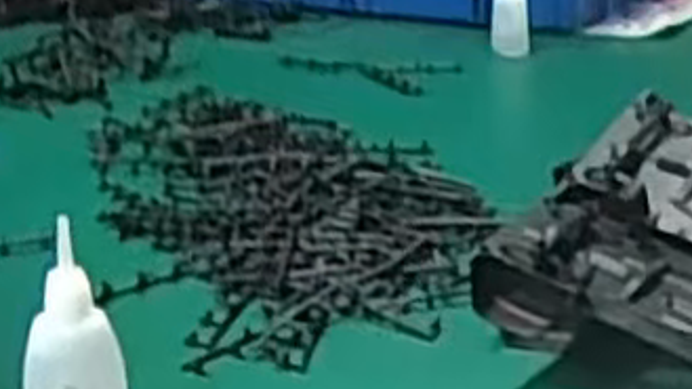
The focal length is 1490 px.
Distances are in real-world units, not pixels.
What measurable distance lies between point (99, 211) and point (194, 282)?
0.122 meters

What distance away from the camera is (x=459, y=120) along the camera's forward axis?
1.041 m

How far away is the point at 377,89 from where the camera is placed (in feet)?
3.466

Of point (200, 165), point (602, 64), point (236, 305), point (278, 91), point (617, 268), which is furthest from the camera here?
point (602, 64)

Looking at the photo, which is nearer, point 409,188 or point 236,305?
point 236,305

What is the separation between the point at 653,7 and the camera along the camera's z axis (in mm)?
1234

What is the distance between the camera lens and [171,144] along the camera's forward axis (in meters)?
0.918

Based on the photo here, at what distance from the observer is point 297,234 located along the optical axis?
0.734 meters

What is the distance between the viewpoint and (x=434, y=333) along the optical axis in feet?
2.117

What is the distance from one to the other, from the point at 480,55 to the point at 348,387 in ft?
1.915

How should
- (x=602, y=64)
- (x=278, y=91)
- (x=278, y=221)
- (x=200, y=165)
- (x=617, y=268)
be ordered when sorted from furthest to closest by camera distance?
1. (x=602, y=64)
2. (x=278, y=91)
3. (x=200, y=165)
4. (x=278, y=221)
5. (x=617, y=268)

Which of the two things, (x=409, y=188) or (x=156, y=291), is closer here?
(x=156, y=291)

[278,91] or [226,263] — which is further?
[278,91]

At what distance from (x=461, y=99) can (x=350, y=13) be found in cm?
26.1

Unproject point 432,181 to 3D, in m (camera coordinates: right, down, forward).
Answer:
(0.046, -0.007, 0.801)

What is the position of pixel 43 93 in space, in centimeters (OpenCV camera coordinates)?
(-20.6, -6.9, 104.1)

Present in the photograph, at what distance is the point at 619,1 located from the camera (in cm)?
130.5

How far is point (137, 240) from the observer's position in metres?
0.760

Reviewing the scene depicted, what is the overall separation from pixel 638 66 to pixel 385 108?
0.263 meters

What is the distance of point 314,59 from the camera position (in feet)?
3.759

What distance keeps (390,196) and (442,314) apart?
13.5 cm

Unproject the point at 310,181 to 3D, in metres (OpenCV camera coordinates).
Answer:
(-0.019, -0.007, 0.806)

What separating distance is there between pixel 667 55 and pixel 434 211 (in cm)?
47.9
